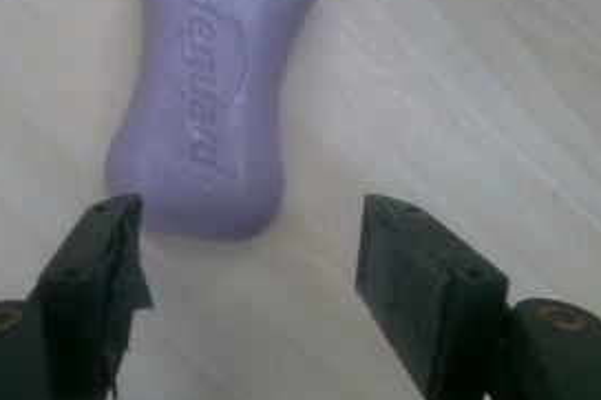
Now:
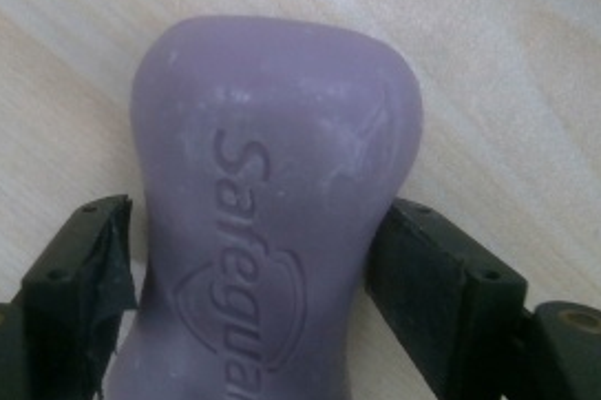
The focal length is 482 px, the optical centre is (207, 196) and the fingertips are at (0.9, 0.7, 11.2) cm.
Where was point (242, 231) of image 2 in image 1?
[203, 6]
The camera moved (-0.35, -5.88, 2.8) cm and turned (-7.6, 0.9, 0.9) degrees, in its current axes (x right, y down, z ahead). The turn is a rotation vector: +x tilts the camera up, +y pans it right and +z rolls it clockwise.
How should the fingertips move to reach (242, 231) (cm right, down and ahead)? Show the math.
In image 1: (203, 6)
Lens distortion: small
Corrected for the turn = (203, 6) rotated by (7.6, -0.9, -0.9) degrees = (191, -72)
Parallax in y = -72 - 231 = -303 px
Pixels from centre = -72 - 196 = -268 px
Depth = (focal length * move down - pixels from centre * move ahead) / parallax = (482 * (-5.88) - (-268) * 2.8) / (-303) = (-2834.16 - (-750.4)) / (-303) = -2083.76 / (-303) = 6.9 cm
Right of the camera = (x - centre x) * depth / focal length = (242 - 207) * 6.9 / 482 = 0.5 cm
Down from the camera = (y - centre y) * depth / focal length = (231 - 196) * 6.9 / 482 = 0.5 cm
Offset = (right, down, depth) - fingertips = (0.5, 0.5, 6.9) - (0.9, 0.7, 11.2) = (-0.4, -0.2, -4.3) cm
Is that point where the fingertips would close? maybe
